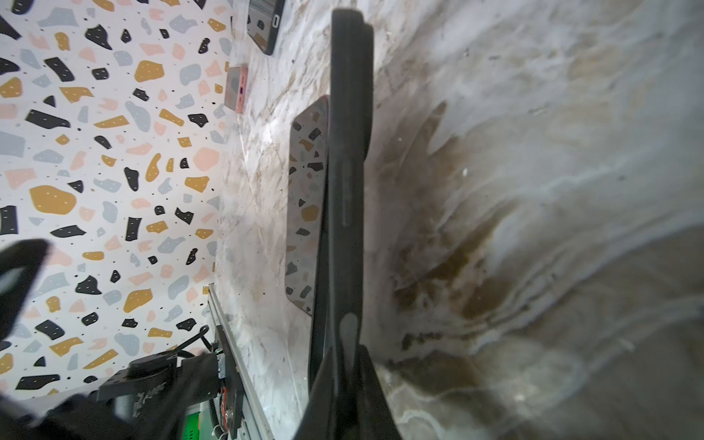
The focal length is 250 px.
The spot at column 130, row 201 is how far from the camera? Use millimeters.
About 574 millimeters.
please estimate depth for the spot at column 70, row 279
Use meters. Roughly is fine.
0.53 meters.
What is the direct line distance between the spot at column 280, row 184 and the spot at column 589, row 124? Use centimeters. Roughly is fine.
Best guess: 24 centimeters.
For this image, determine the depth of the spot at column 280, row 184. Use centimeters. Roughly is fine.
The camera is 26 centimeters from the spot at column 280, row 184.
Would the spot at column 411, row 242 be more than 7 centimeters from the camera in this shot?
Yep
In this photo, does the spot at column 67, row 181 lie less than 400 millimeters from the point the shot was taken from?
Nope
